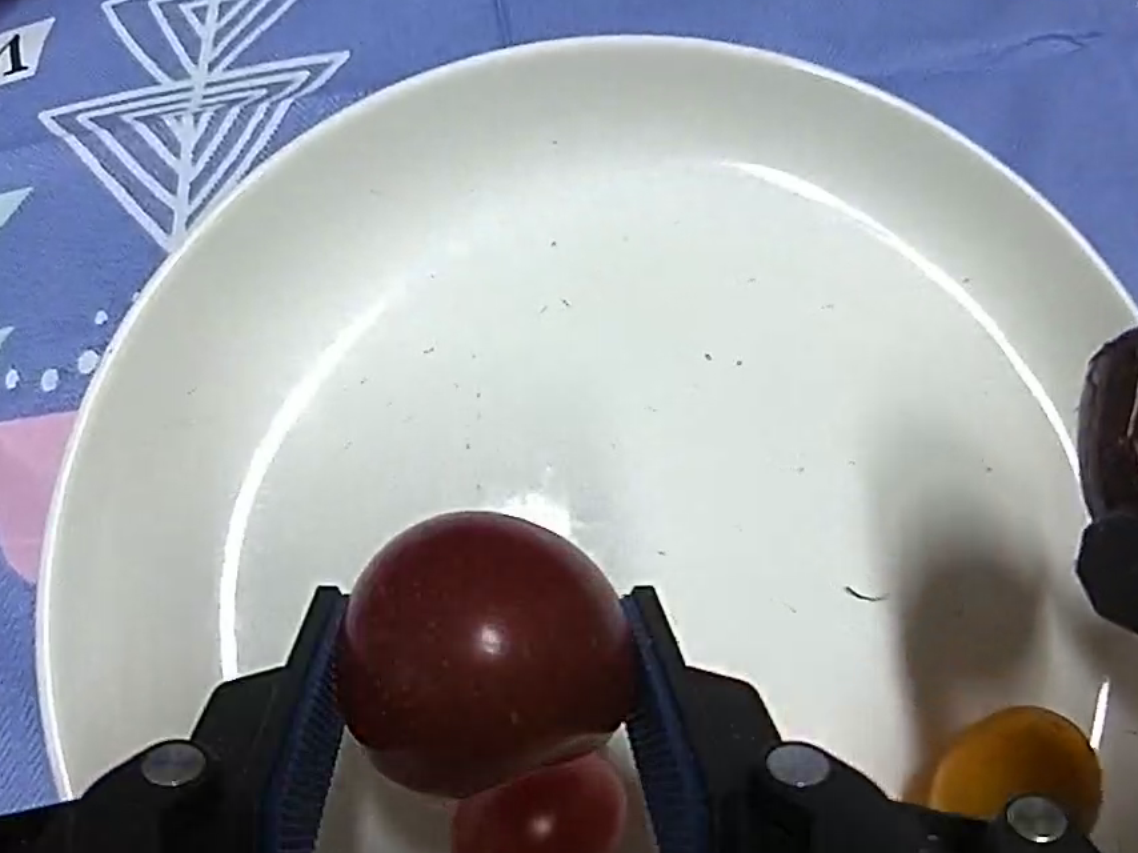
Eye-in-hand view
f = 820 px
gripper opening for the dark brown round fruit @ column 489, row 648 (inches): 1.5
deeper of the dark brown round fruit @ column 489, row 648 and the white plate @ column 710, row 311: white plate
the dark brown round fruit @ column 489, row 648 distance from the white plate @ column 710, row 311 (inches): 4.6
